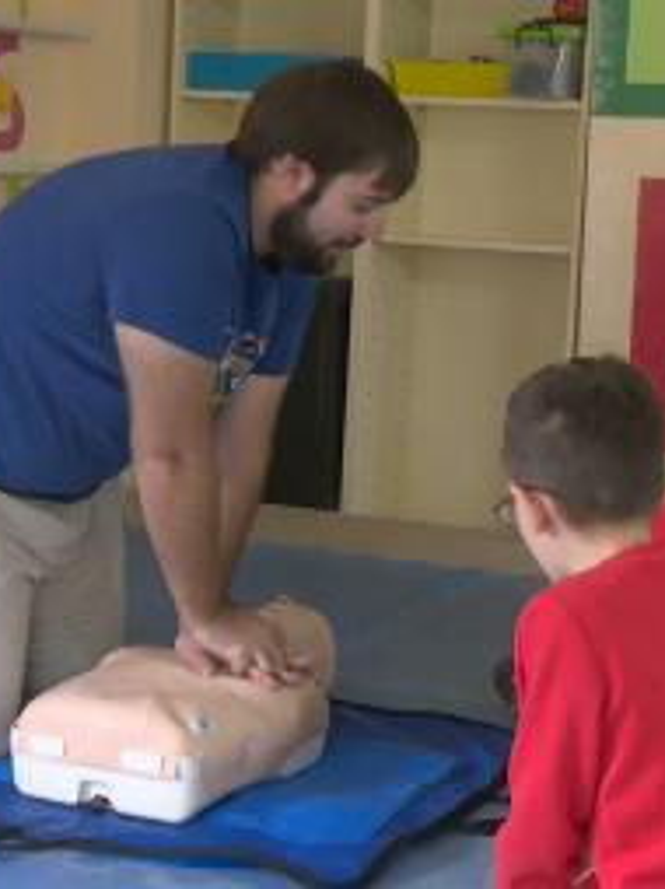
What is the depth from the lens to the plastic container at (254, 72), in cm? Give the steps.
Opposite edges: (185, 54), (329, 57)
True size across the line of sight ≈ 36.3 cm
Apparent size = √((329 − 185)² + (57 − 54)²) = 144 px
Focal length ≈ 1920 px
Depth = focal length × true size / apparent size = 1920 × 36.3 / 144 = 484.0 cm
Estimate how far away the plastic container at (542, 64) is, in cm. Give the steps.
Opposite edges: (545, 19), (545, 99)
True size across the line of sight ≈ 18.8 cm
Apparent size = 99 − 19 = 80 px
Depth = focal length × true size / apparent size = 1920 × 18.8 / 80 = 451.2 cm
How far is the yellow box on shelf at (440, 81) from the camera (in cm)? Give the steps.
Opposite edges: (389, 77), (509, 79)
True size across the line of sight ≈ 29.0 cm
Apparent size = √((509 − 389)² + (79 − 77)²) = 120 px
Depth = focal length × true size / apparent size = 1920 × 29.0 / 120 = 464.0 cm
